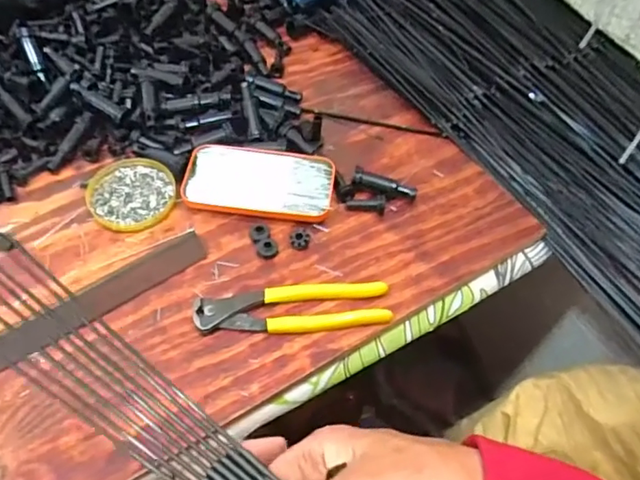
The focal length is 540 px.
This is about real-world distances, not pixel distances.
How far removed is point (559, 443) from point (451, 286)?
0.307m

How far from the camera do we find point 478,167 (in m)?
0.591

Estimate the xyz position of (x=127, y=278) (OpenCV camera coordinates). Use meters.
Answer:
(-0.171, 0.034, 0.475)

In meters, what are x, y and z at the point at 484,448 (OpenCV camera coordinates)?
(0.083, 0.106, 0.279)

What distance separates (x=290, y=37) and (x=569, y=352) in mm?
689

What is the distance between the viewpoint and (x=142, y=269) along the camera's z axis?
482 millimetres

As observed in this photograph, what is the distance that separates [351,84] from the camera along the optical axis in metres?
0.662

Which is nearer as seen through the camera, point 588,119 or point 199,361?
point 199,361

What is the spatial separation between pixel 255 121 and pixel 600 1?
16.68 inches

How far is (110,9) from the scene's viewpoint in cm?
65.9

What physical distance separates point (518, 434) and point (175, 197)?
48.1 cm

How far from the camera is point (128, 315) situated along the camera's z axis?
458 mm

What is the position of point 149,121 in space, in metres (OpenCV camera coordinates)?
(-0.179, -0.124, 0.564)

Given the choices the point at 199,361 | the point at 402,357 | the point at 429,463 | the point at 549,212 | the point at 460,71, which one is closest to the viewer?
the point at 429,463

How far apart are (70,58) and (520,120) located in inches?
20.00

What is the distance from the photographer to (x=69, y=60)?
0.602 metres

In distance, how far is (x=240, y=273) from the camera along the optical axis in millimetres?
496

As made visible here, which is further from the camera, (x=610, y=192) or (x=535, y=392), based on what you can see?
(x=535, y=392)

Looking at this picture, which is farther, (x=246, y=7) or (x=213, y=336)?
(x=246, y=7)

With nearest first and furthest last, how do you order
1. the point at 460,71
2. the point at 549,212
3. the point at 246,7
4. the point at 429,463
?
1. the point at 429,463
2. the point at 549,212
3. the point at 460,71
4. the point at 246,7

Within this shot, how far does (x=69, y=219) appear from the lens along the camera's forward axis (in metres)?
0.516

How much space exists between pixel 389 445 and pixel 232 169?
1.139 ft

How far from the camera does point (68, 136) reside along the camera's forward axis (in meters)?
0.556
